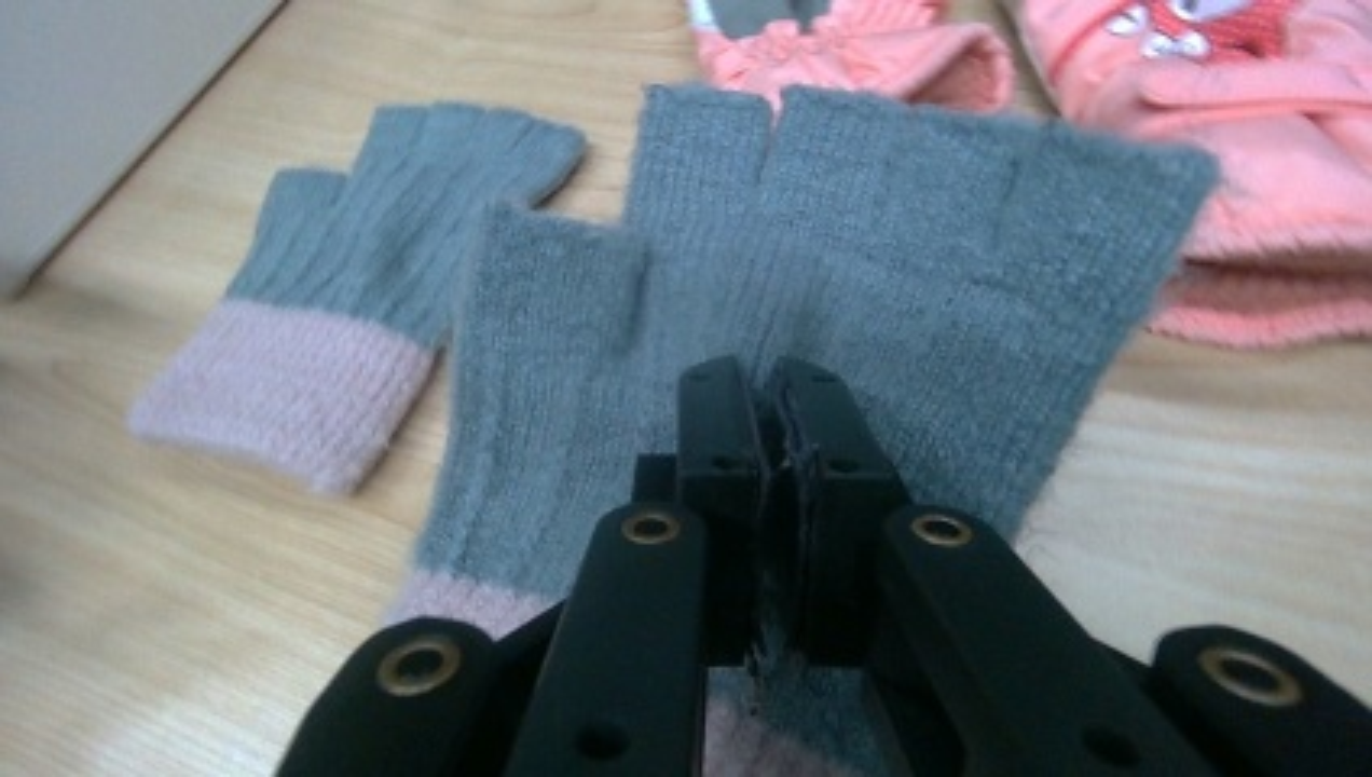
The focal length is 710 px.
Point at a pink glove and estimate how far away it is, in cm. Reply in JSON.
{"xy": [878, 46], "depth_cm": 21.1}
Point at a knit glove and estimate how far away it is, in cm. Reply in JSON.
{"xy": [289, 386], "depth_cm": 21.1}
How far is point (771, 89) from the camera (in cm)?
20.8
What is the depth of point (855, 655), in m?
0.076
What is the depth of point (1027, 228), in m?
0.099
